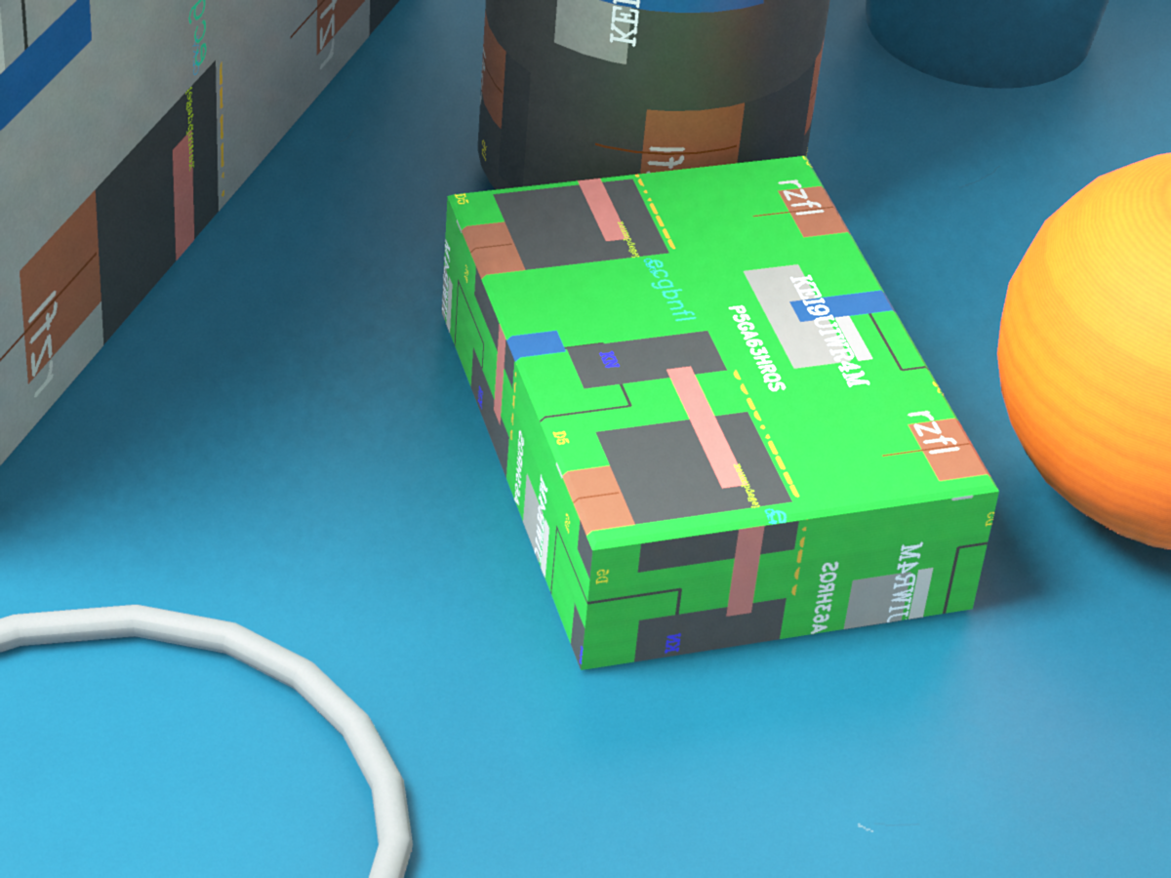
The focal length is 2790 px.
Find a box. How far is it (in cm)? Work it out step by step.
Position in the image: (709, 411)
Edge pixels: (490, 436), (927, 368)
Apparent size = √((927 − 490)² + (436 − 368)²) = 442 px
Physical size ≈ 7.4 cm
Distance from the camera = focal length × physical size / apparent size = 2790 × 7.4 / 442 = 46.7 cm
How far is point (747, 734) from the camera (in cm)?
42.7
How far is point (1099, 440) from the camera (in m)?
0.44
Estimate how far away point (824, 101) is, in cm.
56.0
